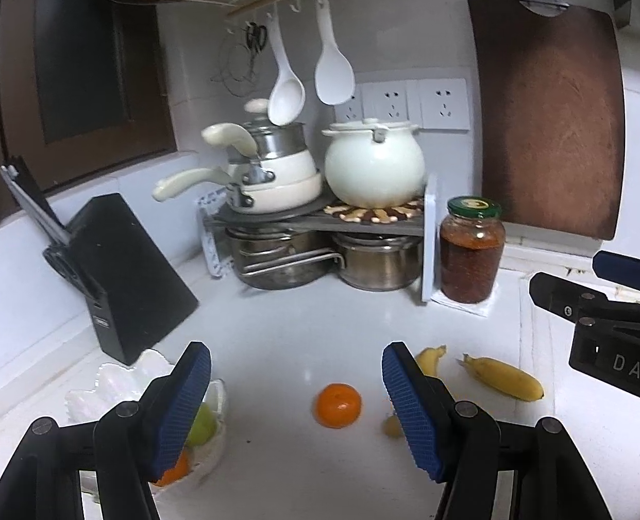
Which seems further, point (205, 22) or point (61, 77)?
point (205, 22)

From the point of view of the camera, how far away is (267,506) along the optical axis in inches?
8.26

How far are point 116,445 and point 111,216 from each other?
37.6cm

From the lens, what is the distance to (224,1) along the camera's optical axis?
0.42 metres

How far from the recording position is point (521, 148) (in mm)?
413

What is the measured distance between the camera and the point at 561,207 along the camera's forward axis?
411mm

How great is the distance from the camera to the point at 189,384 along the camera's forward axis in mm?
88

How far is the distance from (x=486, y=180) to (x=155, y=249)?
1.752 ft

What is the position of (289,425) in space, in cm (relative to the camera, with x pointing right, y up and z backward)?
(-2.9, -17.1, -29.4)

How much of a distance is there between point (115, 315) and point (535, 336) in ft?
1.89

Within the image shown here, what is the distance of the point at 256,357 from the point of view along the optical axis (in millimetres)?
397

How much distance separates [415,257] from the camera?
0.50 m

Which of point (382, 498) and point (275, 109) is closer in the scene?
point (382, 498)

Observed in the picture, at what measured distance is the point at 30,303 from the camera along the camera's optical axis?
1.052 ft

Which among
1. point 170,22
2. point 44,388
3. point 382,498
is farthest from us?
point 170,22

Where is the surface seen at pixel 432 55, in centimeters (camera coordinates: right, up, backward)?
(19.8, 34.8, -43.7)

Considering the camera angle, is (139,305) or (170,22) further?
(170,22)

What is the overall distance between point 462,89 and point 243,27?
16.06 inches

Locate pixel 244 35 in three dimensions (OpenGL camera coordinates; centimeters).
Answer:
(-13.2, 42.3, -47.3)

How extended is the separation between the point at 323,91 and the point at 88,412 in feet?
1.81

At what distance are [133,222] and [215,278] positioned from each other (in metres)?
0.26

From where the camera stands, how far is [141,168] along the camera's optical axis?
486mm

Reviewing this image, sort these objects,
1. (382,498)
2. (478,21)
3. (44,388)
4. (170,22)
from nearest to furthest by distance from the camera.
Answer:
(382,498) → (44,388) → (478,21) → (170,22)
